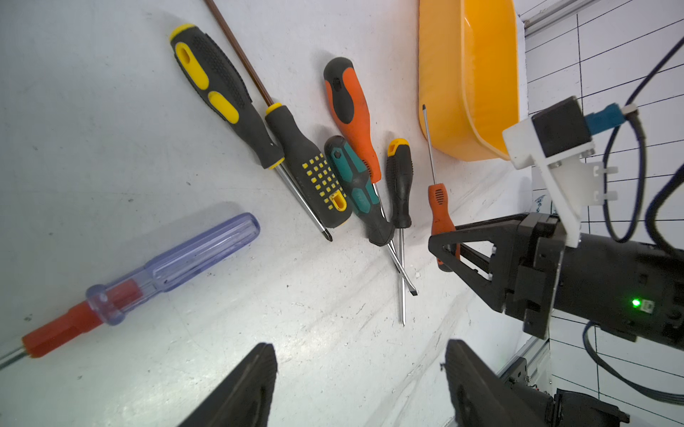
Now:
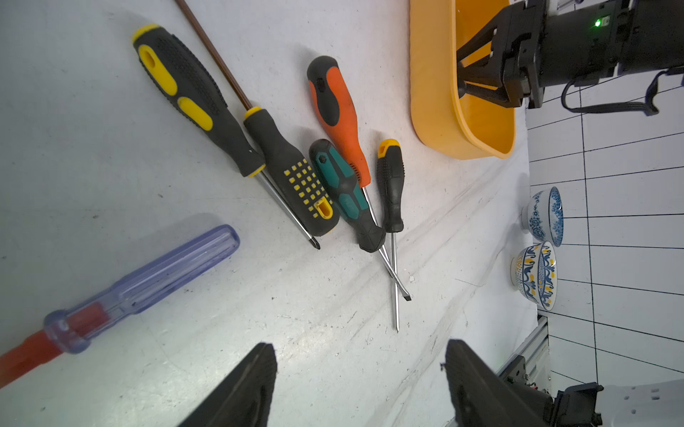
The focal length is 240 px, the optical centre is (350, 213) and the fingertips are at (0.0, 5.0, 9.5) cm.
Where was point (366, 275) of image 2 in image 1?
[375, 268]
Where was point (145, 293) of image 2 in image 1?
[174, 273]
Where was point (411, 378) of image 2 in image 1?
[416, 372]
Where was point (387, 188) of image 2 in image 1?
[396, 185]
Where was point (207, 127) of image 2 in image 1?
[233, 121]
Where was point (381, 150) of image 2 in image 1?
[390, 148]
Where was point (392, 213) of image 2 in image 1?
[400, 209]
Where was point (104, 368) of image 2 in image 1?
[135, 342]
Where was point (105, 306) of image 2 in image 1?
[139, 282]
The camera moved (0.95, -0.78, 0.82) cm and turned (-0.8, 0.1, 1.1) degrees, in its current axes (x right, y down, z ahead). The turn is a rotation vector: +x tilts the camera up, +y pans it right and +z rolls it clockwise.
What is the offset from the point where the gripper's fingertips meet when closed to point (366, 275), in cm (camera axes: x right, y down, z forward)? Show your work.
Match in image 1: (375, 268)
Lens distortion: small, but non-square pixels can throw off triangulation
Estimated depth ≈ 23.4 cm
Right of the camera ≈ 1.6 cm
Down from the camera ≈ 5.7 cm
From the fingertips = (right, down, depth) − fingertips = (1.6, 5.7, 23.4) − (0.0, 5.0, 9.5) = (1.6, 0.7, 13.9) cm
Between the fingers? no
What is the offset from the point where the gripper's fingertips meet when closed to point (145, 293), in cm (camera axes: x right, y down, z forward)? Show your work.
Match in image 1: (174, 273)
Lens distortion: small
Without the rotation = (174, 273) rotated by (0.8, -0.1, -1.1) degrees = (175, 273)
Shift in x = 175 − 145 = 30 px
Pixels from centre = 175 − 350 = -175 px
Depth = (focal length × move right − pixels from centre × move ahead) ÷ shift = (240 × 0.95 − (-175) × 0.82) ÷ 30 = (228 − (-143.5)) ÷ 30 = 371.5 ÷ 30 = 12.4 cm
Right of the camera ≈ -10.7 cm
Down from the camera ≈ 3.9 cm
From the fingertips = (right, down, depth) − fingertips = (-10.7, 3.9, 12.4) − (0.0, 5.0, 9.5) = (-10.7, -1.1, 2.9) cm
Between the fingers? no
